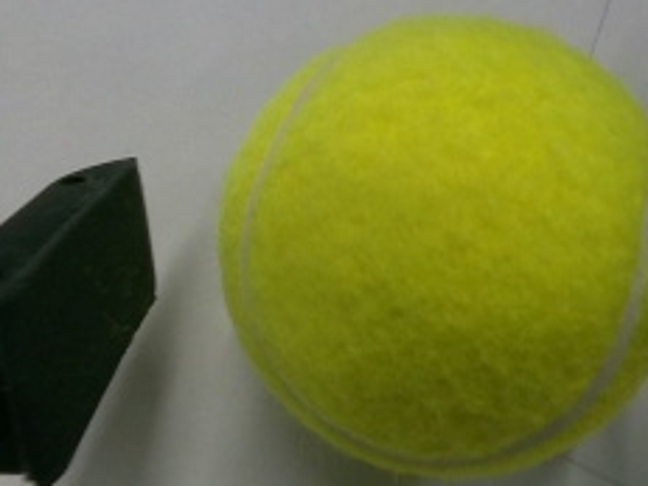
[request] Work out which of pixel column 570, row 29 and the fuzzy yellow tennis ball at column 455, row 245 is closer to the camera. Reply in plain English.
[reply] Out of pixel column 570, row 29 and the fuzzy yellow tennis ball at column 455, row 245, closest to the camera is the fuzzy yellow tennis ball at column 455, row 245.
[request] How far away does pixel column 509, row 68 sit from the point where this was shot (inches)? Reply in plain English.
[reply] Judging by eye, pixel column 509, row 68 is 2.7 inches from the camera.
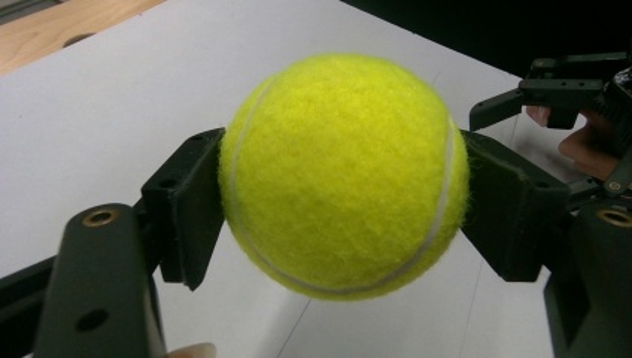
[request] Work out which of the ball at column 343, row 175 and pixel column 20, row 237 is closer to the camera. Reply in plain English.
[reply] Out of the ball at column 343, row 175 and pixel column 20, row 237, closest to the camera is the ball at column 343, row 175.
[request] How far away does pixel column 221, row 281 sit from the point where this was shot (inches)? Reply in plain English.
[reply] Judging by eye, pixel column 221, row 281 is 7.6 inches from the camera.
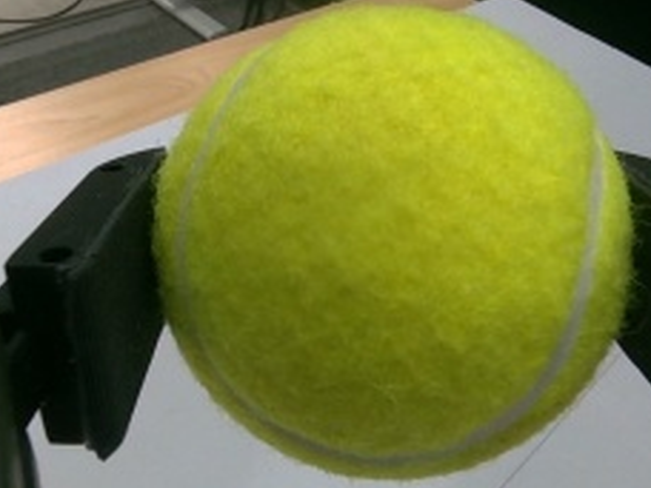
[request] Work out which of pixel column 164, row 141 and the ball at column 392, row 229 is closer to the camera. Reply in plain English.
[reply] Out of pixel column 164, row 141 and the ball at column 392, row 229, closest to the camera is the ball at column 392, row 229.
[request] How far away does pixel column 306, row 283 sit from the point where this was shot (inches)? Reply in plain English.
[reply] Judging by eye, pixel column 306, row 283 is 3.1 inches from the camera.
